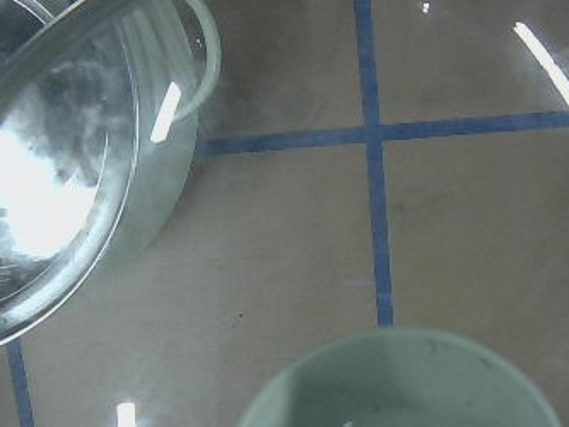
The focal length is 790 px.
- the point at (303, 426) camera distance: 6in
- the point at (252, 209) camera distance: 19in
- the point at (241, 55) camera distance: 19in
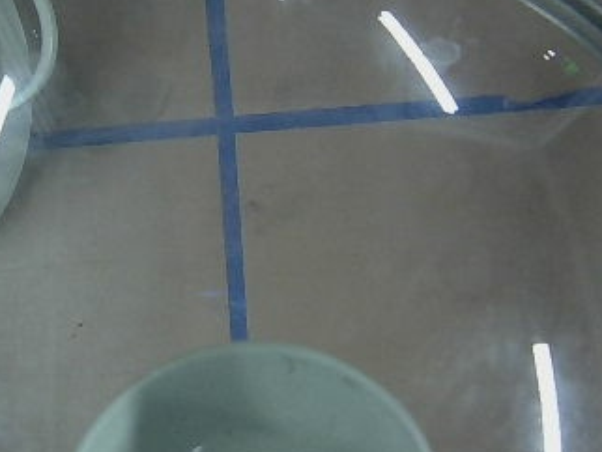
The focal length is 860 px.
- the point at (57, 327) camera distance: 19in
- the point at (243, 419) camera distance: 6in
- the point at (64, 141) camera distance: 18in
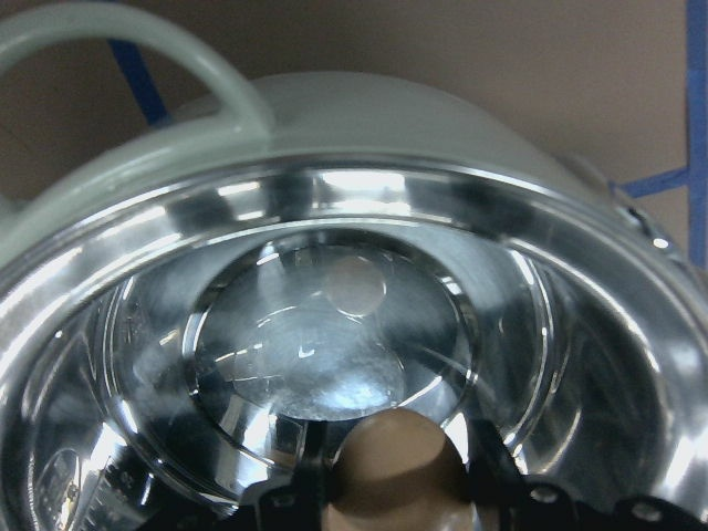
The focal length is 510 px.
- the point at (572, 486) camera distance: 8in
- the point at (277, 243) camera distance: 8in
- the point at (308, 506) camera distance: 4in
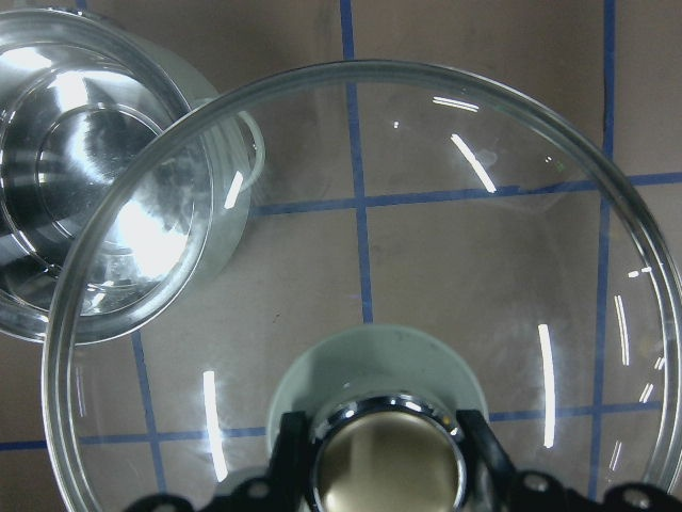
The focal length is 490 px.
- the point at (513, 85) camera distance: 18in
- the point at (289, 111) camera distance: 18in
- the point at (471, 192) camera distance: 19in
